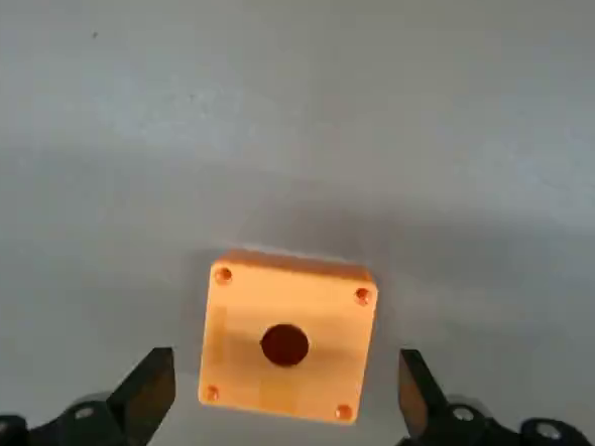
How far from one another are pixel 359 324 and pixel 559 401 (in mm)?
138

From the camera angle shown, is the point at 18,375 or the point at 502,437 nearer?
the point at 502,437

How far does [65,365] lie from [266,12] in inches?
8.77

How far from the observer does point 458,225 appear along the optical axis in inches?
8.09

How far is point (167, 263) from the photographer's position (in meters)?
0.214

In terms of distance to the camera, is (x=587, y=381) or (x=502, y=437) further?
(x=587, y=381)

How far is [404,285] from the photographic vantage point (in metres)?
0.210

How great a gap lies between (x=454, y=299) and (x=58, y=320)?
22.0 cm

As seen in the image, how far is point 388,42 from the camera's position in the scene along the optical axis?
197mm

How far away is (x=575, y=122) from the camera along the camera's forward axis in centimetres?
19.7

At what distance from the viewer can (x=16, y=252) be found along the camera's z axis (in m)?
0.217

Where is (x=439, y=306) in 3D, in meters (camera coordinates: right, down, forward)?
(0.078, 0.046, 0.211)

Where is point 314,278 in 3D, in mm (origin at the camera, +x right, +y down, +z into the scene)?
(8, 25, 175)

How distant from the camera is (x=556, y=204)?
20.2 centimetres

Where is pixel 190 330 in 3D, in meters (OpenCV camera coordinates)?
(-0.060, 0.060, 0.219)

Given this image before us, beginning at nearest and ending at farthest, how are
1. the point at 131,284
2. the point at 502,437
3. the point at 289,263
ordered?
the point at 502,437
the point at 289,263
the point at 131,284

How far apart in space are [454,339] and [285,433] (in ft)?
0.362

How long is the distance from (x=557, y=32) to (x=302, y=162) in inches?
5.66

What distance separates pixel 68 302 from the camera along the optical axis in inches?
8.64

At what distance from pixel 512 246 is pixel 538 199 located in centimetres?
2.8

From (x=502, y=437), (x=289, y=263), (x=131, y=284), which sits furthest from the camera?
(x=131, y=284)

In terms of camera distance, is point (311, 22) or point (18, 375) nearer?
point (311, 22)

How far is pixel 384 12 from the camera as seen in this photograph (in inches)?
7.67
